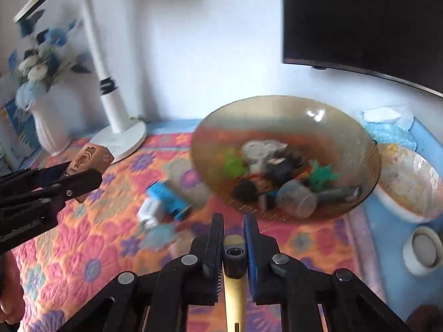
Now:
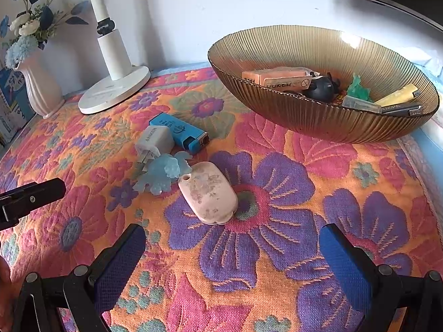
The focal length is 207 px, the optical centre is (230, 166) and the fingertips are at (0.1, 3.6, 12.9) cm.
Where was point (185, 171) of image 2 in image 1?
[173, 236]
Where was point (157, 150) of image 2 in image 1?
[154, 219]
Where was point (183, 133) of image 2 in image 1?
[172, 205]
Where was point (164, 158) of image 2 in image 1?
[159, 226]
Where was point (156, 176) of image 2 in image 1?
[154, 238]
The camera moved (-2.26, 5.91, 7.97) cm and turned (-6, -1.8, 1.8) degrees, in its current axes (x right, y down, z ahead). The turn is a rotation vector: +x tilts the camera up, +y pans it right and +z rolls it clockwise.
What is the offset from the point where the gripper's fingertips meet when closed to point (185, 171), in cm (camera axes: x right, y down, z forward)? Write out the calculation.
In image 1: (173, 236)
Lens distortion: too large to triangulate
Depth by eye ≈ 15.6 cm
Right of the camera = (x − centre x) × depth ÷ focal length = (185 − 230) × 15.6 ÷ 207 = -3.4 cm
Down from the camera = (y − centre y) × depth ÷ focal length = (171 − 166) × 15.6 ÷ 207 = 0.4 cm
Offset = (right, down, depth) − fingertips = (-3.4, 0.4, 15.6) − (0.1, 3.6, 12.9) = (-3.5, -3.2, 2.7) cm
Between the fingers? no
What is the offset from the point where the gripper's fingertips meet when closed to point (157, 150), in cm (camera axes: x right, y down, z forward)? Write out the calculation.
In image 1: (154, 219)
Lens distortion: too large to triangulate
Depth by eye ≈ 17.3 cm
Right of the camera ≈ -6.4 cm
Down from the camera ≈ -1.3 cm
Offset = (right, down, depth) − fingertips = (-6.4, -1.3, 17.3) − (0.1, 3.6, 12.9) = (-6.5, -4.9, 4.4) cm
Between the fingers? no
